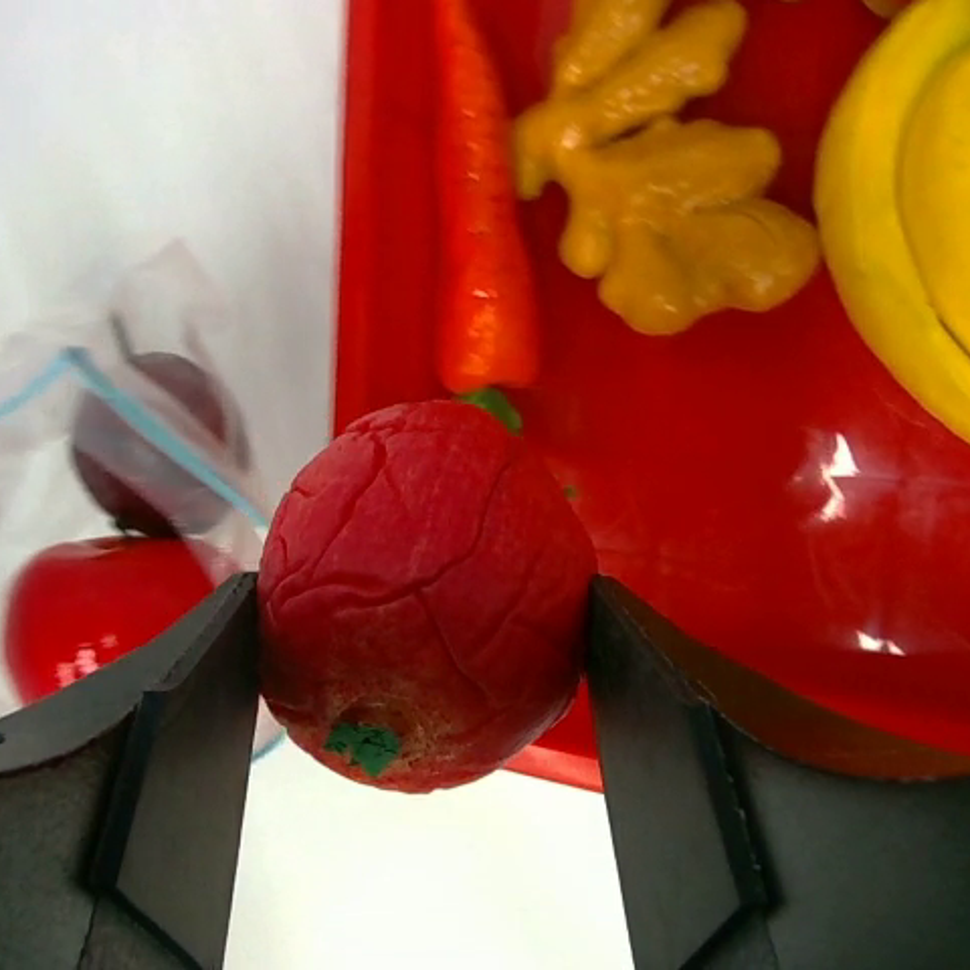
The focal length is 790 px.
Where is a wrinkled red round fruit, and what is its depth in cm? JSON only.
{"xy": [429, 564], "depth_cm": 11.8}
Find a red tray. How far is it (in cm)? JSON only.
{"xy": [770, 490], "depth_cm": 28.9}
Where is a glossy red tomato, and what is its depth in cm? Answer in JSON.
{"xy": [91, 601], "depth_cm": 23.9}
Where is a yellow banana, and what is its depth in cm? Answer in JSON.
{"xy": [855, 192], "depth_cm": 21.9}
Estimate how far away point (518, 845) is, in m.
0.36
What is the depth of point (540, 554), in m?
0.12
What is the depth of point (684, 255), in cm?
26.9
